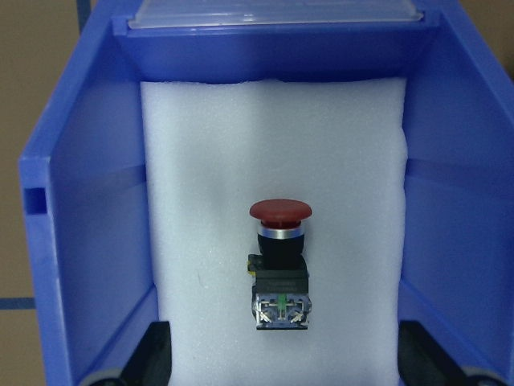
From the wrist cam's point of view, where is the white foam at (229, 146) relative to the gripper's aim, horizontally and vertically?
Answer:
0.033 m left, 0.079 m up
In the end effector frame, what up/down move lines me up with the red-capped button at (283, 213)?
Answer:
0.040 m up
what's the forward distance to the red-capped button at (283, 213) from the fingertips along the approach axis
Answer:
approx. 0.060 m
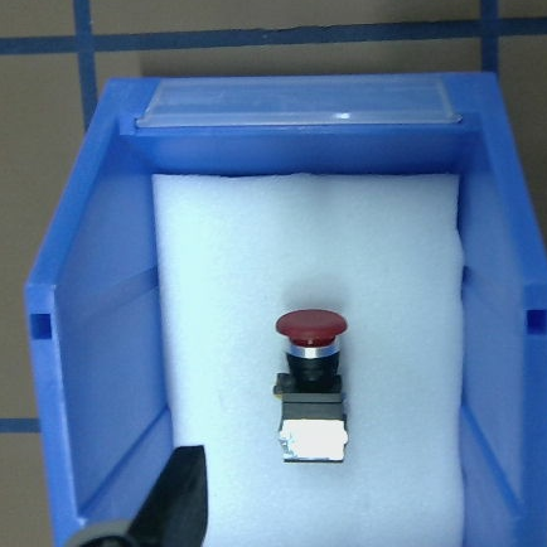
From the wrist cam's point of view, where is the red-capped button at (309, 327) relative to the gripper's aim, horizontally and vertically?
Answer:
0.032 m left, 0.001 m up
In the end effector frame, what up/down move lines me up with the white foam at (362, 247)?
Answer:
0.038 m up
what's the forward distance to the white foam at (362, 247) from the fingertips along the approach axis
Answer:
approx. 0.173 m
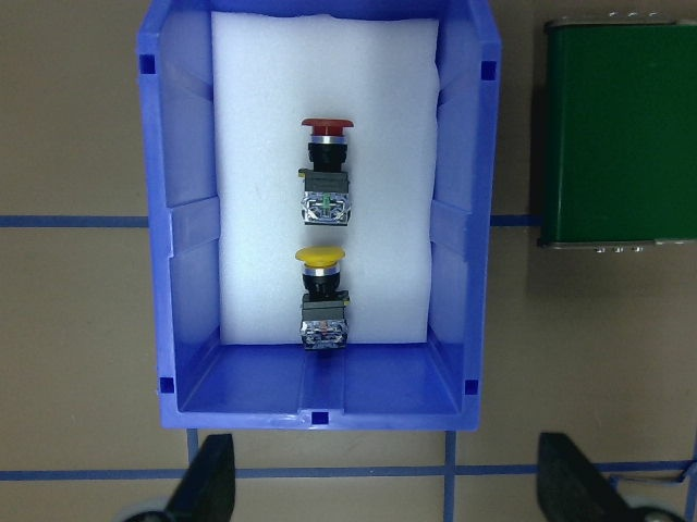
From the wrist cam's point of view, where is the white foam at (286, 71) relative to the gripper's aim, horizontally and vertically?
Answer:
0.063 m left, 0.177 m up
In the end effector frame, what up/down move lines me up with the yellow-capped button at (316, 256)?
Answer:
0.037 m up
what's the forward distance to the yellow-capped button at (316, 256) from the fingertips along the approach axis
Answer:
approx. 0.225 m
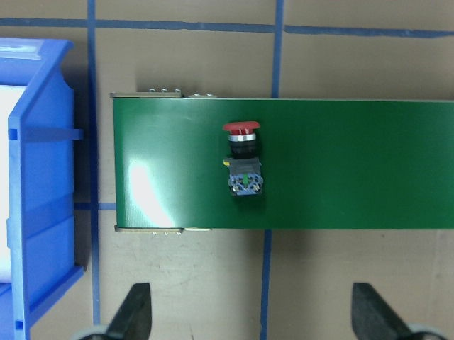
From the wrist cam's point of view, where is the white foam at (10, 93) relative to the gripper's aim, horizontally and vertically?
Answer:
0.282 m left, 0.124 m up
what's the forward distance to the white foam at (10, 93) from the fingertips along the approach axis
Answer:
approx. 0.254 m
